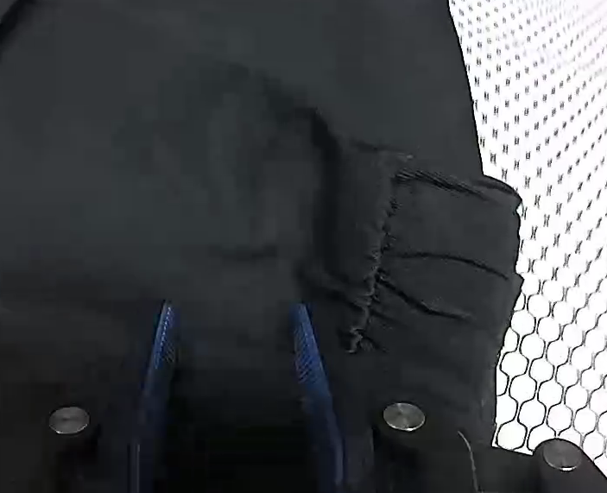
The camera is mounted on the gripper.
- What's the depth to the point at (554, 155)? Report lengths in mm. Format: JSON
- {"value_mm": 255}
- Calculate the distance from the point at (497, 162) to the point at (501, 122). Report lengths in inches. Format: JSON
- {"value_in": 1.2}
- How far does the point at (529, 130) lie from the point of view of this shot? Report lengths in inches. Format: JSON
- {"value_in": 10.2}
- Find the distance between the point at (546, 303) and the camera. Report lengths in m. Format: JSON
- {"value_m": 0.208}
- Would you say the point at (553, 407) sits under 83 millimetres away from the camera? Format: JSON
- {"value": false}
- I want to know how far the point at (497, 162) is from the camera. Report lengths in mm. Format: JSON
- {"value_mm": 242}
